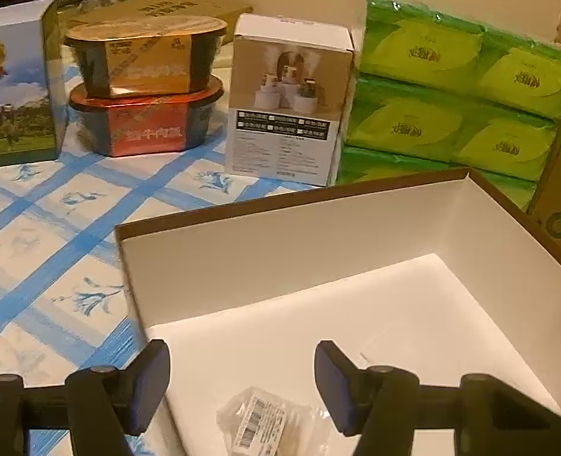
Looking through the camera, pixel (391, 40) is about 16.6 inches away.
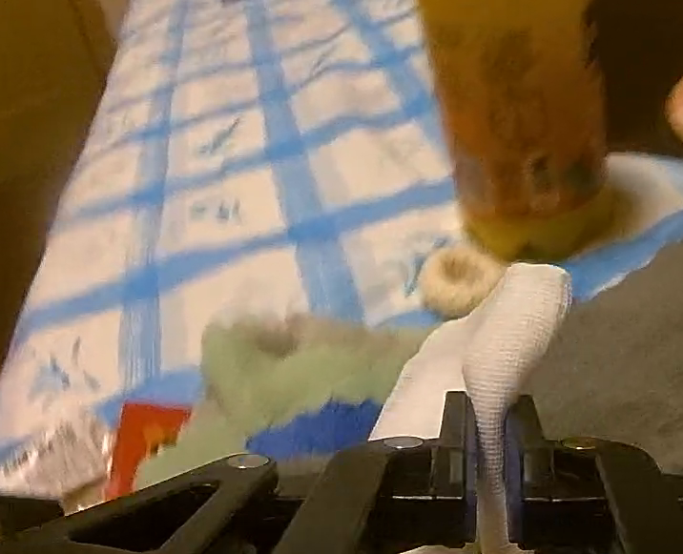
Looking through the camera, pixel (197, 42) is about 33.0 inches away.
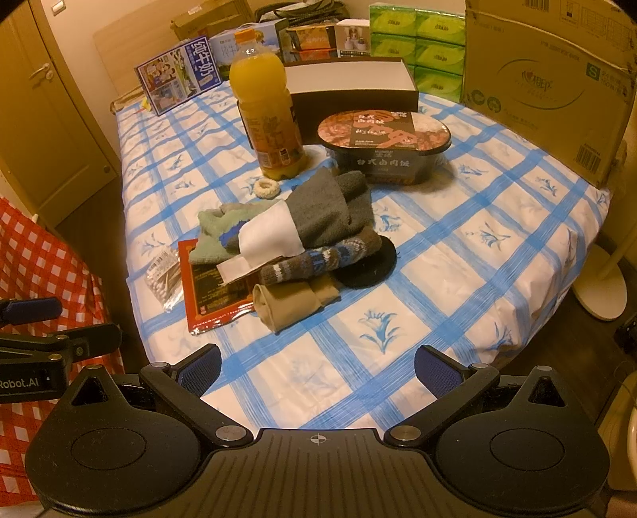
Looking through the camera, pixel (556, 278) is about 13.4 inches away.
